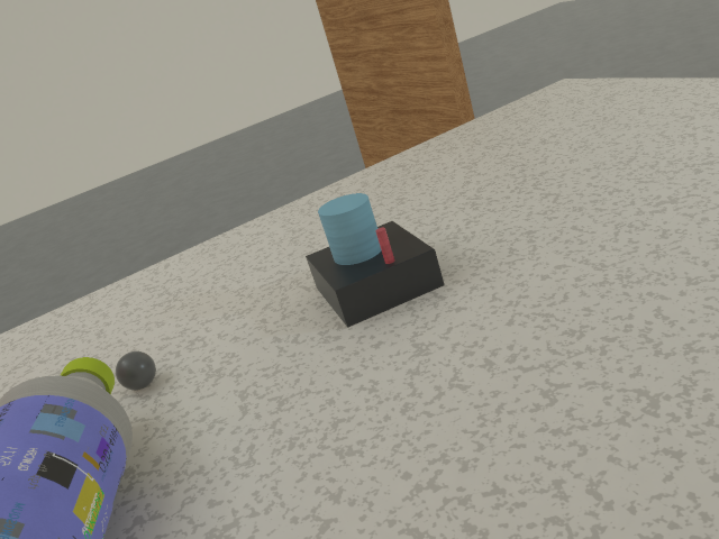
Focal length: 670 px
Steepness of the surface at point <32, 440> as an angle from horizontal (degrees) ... 29
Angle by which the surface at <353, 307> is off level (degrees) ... 90
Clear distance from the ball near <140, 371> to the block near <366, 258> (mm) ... 122
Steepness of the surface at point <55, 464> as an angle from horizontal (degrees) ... 50
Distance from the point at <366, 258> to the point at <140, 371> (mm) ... 162
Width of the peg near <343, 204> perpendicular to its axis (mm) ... 35
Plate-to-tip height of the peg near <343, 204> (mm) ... 37
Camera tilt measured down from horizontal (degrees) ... 24
